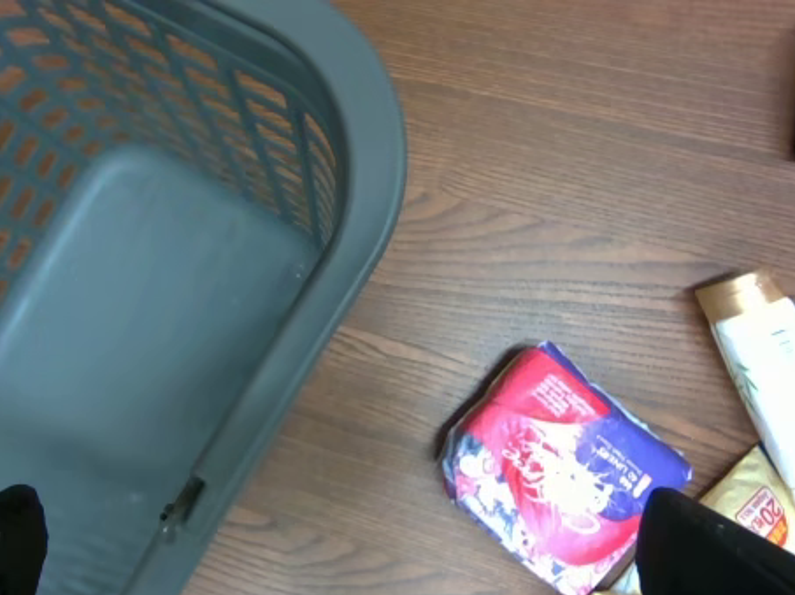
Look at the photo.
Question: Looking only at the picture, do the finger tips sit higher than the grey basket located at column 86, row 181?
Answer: Nope

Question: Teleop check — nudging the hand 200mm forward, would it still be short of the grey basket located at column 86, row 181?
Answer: Yep

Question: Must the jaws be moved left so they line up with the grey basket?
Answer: Yep

